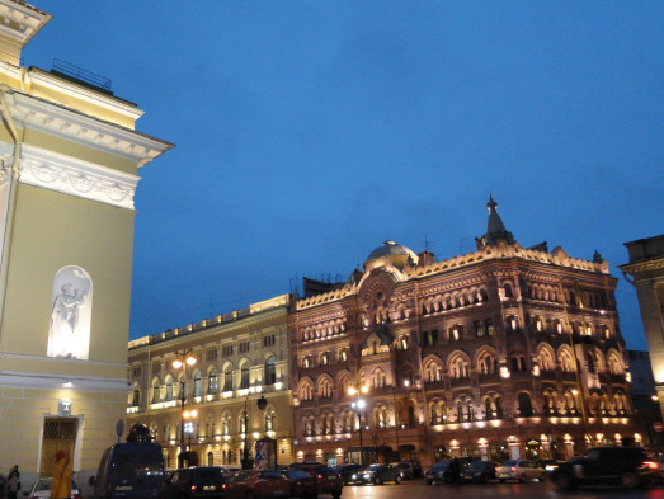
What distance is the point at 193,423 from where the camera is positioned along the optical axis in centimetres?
7430

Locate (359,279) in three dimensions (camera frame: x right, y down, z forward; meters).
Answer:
(2.70, 2.97, 65.60)

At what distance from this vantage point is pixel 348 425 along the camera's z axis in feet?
203

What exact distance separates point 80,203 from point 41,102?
4.34 metres

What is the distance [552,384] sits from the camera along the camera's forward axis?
5372 cm

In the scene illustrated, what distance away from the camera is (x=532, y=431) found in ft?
168

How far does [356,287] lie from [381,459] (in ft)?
58.6

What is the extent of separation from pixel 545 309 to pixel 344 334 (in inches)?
748

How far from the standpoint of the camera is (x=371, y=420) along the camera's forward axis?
2368 inches

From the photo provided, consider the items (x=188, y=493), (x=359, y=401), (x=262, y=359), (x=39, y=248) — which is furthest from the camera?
(x=262, y=359)

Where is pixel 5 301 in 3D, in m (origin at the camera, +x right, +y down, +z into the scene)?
(-12.00, 1.92, 24.05)

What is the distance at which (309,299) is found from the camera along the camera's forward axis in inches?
2705

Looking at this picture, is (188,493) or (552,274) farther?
(552,274)

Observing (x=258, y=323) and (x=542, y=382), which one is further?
(x=258, y=323)

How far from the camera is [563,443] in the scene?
5268 cm

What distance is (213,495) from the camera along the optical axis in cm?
2164

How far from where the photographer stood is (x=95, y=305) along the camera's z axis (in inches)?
1058

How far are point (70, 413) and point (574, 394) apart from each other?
141ft

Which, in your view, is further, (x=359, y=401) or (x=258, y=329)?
(x=258, y=329)

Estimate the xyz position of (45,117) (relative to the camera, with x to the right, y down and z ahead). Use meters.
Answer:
(-11.66, -5.36, 26.44)

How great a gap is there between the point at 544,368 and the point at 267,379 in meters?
28.6

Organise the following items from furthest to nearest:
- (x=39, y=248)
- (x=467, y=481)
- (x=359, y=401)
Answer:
(x=359, y=401) → (x=467, y=481) → (x=39, y=248)

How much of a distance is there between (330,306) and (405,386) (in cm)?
1174
